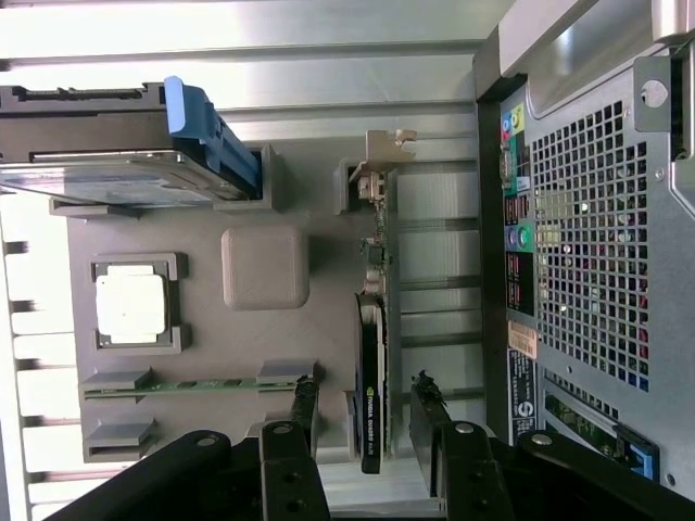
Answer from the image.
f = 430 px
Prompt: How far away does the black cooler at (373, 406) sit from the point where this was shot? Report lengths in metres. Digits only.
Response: 0.217

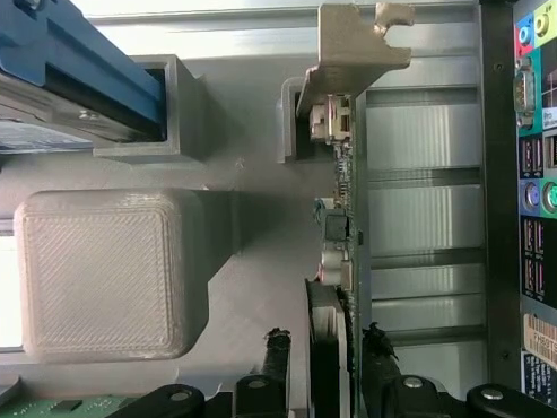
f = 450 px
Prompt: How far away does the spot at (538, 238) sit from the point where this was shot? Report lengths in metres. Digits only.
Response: 0.182

